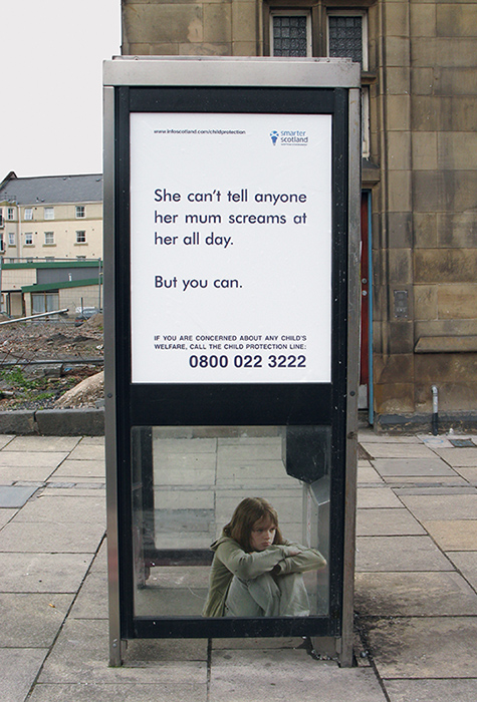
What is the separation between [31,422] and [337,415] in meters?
5.67

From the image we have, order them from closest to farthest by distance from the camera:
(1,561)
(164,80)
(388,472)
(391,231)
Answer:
1. (164,80)
2. (1,561)
3. (388,472)
4. (391,231)

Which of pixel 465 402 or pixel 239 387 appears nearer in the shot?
pixel 239 387

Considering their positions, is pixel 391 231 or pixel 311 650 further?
pixel 391 231

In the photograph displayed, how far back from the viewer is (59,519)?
5.31m

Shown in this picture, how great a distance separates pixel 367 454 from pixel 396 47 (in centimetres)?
476

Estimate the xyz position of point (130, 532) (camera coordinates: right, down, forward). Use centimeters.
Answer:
(-51, 86, 317)

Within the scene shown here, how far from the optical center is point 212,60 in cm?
302

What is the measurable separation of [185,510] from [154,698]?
0.84 metres

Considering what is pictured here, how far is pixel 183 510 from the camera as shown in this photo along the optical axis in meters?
3.35

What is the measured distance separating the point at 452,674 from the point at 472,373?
5351 millimetres

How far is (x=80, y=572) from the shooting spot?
440 cm

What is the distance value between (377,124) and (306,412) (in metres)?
5.83

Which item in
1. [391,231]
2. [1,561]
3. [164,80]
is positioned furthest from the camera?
[391,231]

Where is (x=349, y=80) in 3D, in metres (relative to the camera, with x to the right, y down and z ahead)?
(0.51, -1.23, 3.05)

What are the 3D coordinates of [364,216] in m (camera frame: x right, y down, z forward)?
(1.52, -1.64, 8.12)

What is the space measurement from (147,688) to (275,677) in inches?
24.0

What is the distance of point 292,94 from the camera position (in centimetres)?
306

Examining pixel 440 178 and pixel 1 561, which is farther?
pixel 440 178

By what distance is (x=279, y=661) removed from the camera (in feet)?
11.0

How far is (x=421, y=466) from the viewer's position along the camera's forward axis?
6832 mm

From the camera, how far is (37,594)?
13.4 ft

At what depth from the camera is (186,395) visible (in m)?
3.12
